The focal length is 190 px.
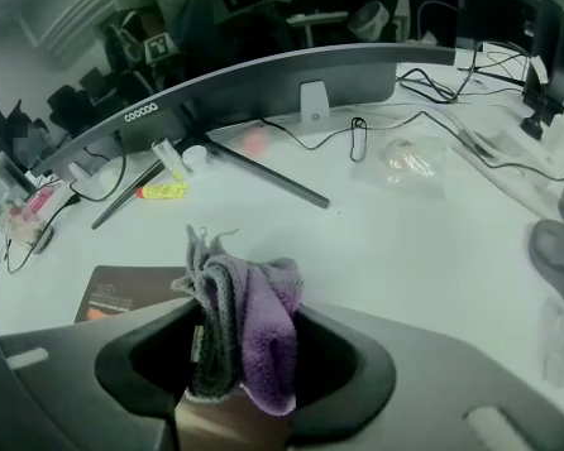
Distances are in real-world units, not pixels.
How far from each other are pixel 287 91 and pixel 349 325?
277mm

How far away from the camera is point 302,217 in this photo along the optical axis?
0.568 ft

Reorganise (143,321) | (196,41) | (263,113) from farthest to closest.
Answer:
(263,113) → (196,41) → (143,321)

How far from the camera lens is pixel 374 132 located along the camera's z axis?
223 millimetres

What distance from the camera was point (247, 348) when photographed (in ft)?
0.244

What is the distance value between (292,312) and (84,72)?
27.2 cm

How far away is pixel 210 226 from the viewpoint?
0.182 meters

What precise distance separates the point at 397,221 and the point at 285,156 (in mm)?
141

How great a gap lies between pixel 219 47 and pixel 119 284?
246 mm

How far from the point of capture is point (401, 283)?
5.11 inches

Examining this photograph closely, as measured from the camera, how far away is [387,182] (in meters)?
0.179

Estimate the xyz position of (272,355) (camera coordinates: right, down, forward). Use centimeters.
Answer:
(-0.2, 5.8, 7.8)

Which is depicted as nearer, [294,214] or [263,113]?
[294,214]

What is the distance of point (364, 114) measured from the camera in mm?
246

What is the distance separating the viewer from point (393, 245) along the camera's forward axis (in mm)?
146

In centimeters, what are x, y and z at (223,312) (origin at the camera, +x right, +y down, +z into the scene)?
(-2.7, 4.2, 8.5)

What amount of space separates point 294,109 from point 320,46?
15.0cm

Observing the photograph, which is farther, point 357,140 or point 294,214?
point 357,140

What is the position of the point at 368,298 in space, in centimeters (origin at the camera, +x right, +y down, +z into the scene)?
(6.0, 5.1, 12.9)

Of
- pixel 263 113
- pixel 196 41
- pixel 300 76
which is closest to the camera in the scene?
pixel 196 41

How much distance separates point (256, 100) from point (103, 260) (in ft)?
1.002

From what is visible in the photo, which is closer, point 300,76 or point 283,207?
point 283,207

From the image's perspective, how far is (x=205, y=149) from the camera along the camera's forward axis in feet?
0.724
